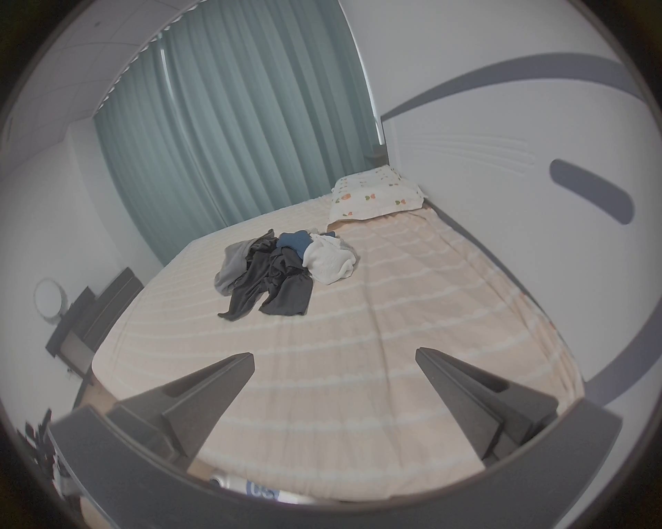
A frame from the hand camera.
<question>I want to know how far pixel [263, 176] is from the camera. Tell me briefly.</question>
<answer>148.4 centimeters, roughly.</answer>
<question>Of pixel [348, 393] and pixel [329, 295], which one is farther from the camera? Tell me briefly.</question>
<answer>That's pixel [329, 295].</answer>
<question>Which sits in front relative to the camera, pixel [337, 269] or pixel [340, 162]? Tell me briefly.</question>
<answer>Pixel [337, 269] sits closer.</answer>
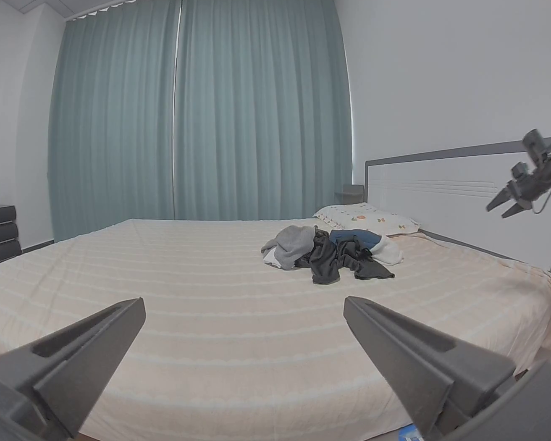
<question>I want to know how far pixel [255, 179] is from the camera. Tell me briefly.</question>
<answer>192.1 centimeters, roughly.</answer>
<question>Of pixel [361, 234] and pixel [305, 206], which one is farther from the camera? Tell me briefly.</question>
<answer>That's pixel [305, 206].</answer>
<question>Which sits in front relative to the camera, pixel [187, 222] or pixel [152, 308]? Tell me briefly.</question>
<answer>Pixel [152, 308] sits closer.</answer>
